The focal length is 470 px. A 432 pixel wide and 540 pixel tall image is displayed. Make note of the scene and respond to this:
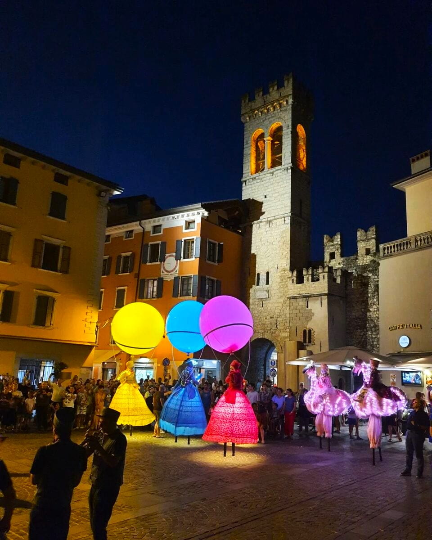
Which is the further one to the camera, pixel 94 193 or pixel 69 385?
pixel 94 193

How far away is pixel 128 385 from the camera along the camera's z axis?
1372 centimetres

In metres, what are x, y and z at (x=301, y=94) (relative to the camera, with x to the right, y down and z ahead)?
(6.51, -13.41, 35.59)

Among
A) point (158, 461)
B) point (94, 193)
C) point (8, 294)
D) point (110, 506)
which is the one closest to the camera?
point (110, 506)

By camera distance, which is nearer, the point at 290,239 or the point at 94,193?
the point at 94,193

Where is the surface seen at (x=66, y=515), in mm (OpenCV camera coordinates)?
(-1250, 2053, 3906)

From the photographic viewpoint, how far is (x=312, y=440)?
14992 millimetres

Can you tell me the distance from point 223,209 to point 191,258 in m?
5.50

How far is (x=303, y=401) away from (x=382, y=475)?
6.47 meters

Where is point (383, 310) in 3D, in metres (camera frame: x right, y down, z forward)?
(8.75, 2.13, 24.34)

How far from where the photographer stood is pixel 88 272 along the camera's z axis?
24.4 m

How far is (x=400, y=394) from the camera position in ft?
41.1

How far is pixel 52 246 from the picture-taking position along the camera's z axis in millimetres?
23234

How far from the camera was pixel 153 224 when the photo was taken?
1265 inches

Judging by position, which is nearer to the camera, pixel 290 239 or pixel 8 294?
pixel 8 294

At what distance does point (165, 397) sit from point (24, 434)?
461 centimetres

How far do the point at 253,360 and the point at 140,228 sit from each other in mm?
12284

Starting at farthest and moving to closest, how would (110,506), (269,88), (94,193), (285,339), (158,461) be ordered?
(269,88) > (285,339) > (94,193) > (158,461) > (110,506)

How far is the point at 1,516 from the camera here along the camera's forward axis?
6172mm

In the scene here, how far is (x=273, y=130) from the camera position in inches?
1407

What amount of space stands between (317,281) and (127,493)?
77.0 ft

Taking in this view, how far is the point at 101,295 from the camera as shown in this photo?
110 feet

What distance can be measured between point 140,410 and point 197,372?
47.1 ft
